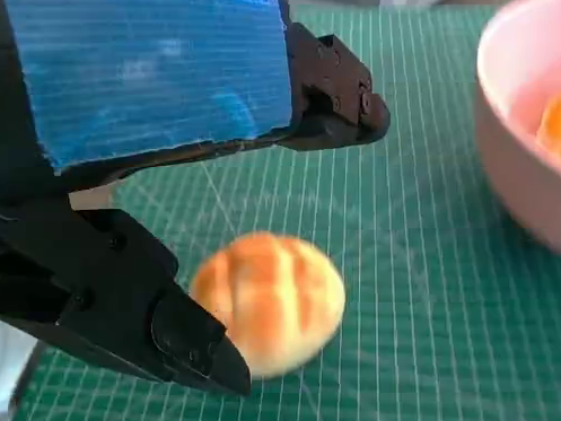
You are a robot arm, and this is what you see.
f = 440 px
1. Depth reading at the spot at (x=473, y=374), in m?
0.219 metres
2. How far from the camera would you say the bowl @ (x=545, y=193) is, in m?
0.192 metres
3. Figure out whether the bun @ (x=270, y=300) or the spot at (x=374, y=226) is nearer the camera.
the bun @ (x=270, y=300)
